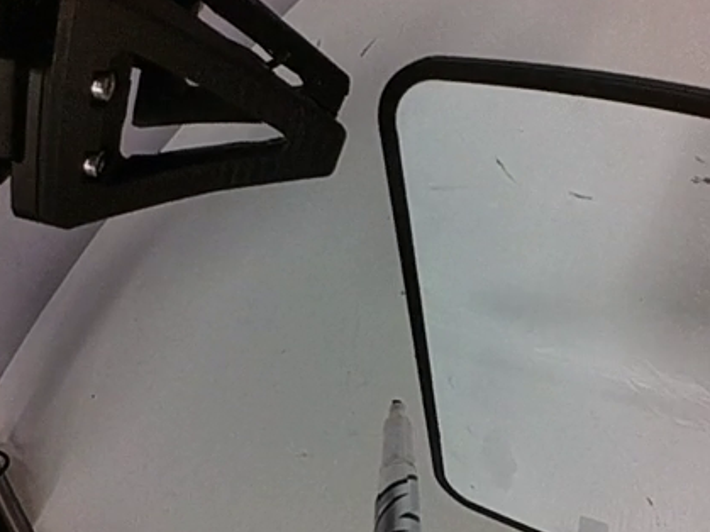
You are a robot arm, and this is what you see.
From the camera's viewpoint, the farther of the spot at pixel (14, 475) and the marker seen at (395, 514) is the spot at pixel (14, 475).
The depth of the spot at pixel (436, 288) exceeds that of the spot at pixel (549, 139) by 2.2 inches.
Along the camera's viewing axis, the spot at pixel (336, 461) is 13.0 inches out.
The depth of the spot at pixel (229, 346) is 16.1 inches.
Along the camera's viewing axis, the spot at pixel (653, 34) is 15.4 inches out.
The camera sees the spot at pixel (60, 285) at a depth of 22.7 inches.
